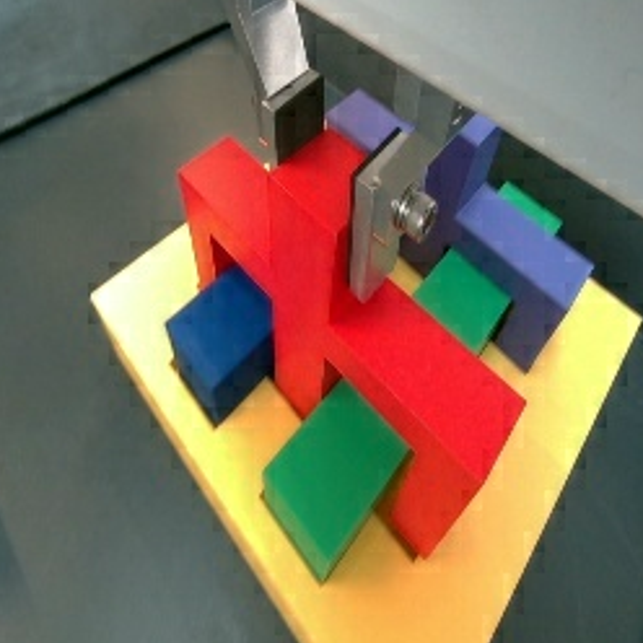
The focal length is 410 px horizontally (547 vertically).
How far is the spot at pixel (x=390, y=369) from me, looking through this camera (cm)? 14.2 cm
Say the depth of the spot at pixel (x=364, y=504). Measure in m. 0.156 m
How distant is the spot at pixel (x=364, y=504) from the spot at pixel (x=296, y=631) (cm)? 6.5 cm
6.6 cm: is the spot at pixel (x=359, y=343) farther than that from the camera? yep
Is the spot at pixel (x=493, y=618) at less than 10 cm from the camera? nope
